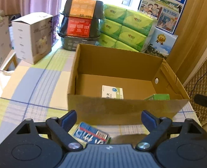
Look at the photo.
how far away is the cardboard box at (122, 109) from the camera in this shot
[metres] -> Around 0.259 metres
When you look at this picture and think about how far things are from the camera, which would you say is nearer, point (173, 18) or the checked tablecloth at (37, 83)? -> The checked tablecloth at (37, 83)
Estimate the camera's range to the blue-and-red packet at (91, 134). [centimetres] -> Around 26.7 centimetres
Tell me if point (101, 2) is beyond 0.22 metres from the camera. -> Yes
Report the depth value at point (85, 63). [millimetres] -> Around 413 millimetres
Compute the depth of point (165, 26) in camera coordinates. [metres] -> Around 0.504 metres
